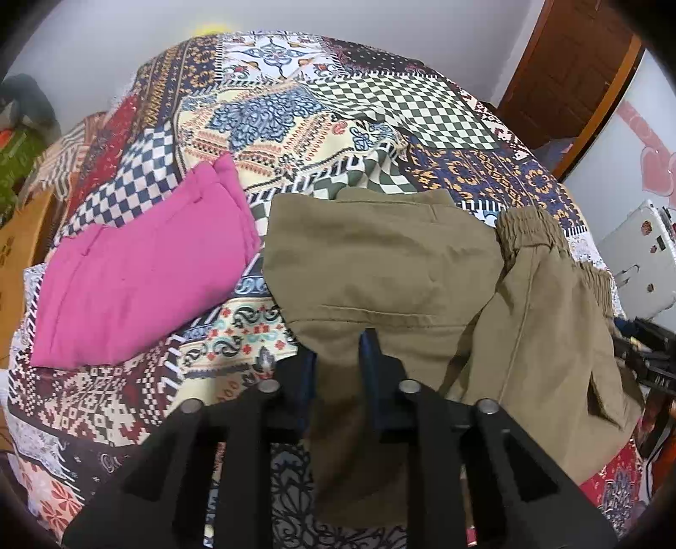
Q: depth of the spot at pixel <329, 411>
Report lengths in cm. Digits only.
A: 10.3
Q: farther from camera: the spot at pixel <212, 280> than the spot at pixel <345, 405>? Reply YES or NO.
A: YES
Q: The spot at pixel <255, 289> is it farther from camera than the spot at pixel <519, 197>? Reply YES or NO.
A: NO
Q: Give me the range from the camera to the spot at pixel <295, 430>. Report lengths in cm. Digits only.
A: 6.4
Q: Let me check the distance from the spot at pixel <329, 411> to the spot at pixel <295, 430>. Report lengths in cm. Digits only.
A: 4.4
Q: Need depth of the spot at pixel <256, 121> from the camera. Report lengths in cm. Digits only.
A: 22.4
